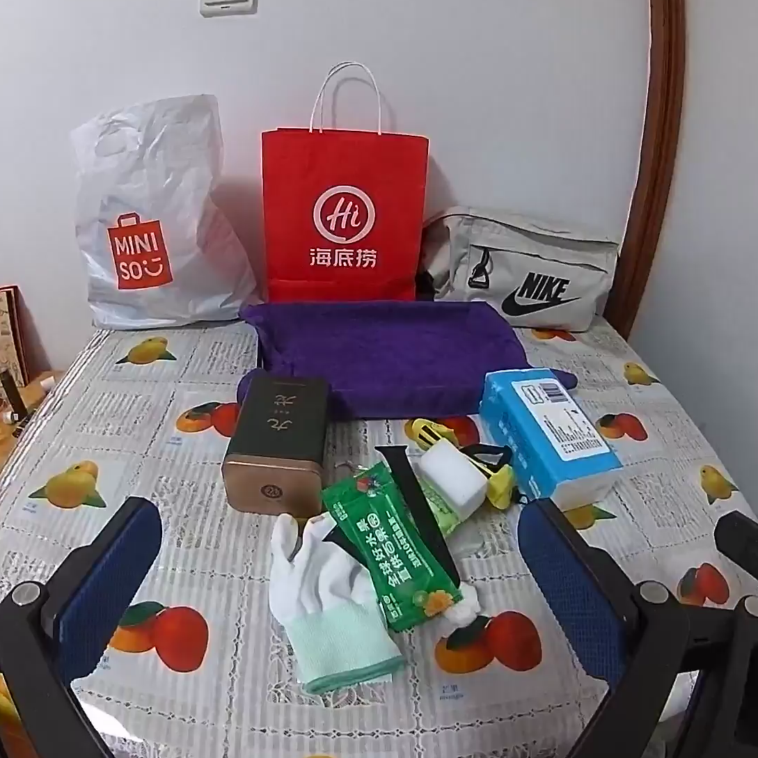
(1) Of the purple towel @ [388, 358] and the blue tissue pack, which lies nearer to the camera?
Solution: The blue tissue pack
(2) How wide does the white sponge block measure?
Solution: Approx. 3.2 cm
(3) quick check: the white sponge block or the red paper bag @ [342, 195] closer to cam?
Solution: The white sponge block
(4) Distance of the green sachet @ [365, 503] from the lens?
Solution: Approx. 31.5 cm
